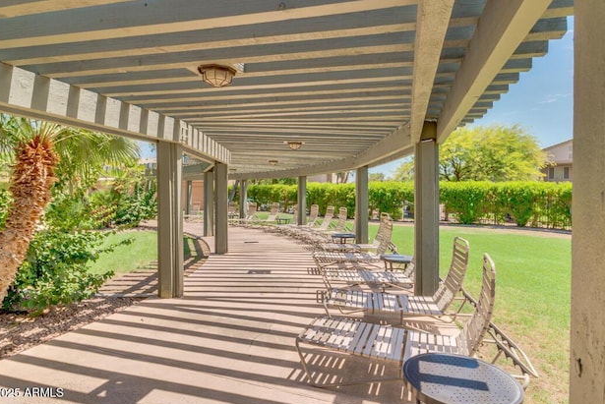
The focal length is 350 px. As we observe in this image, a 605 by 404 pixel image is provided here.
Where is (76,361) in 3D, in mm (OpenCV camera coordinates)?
(-2185, 1539, 3415)

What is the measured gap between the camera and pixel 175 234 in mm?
5716

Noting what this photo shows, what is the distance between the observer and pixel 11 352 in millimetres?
3606

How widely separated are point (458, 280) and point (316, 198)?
18.9 meters

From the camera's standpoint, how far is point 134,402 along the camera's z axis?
2728 millimetres

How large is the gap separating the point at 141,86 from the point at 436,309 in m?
4.19

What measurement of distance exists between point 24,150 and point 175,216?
213 cm

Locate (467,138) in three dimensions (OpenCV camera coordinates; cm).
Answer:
(1319, -510, 2790)

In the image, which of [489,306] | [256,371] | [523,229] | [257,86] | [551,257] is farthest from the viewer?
[523,229]

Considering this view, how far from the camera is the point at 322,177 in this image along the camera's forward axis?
146 ft

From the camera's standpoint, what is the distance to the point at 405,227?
1686 cm

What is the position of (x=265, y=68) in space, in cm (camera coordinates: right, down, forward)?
(-36, -130, 341)

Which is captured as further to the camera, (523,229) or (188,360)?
(523,229)

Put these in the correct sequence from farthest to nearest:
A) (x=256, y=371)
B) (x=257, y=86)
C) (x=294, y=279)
(x=294, y=279) > (x=257, y=86) > (x=256, y=371)

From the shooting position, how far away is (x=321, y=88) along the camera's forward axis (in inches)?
154

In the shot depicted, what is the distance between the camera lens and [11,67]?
326 cm

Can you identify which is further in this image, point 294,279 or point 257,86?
point 294,279

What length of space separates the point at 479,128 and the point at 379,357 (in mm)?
30884

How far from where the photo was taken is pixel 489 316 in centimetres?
256

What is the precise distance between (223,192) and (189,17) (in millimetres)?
7635

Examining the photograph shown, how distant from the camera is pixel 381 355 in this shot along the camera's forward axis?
2.75 metres

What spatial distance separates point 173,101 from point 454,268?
164 inches

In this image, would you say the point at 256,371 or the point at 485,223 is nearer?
the point at 256,371
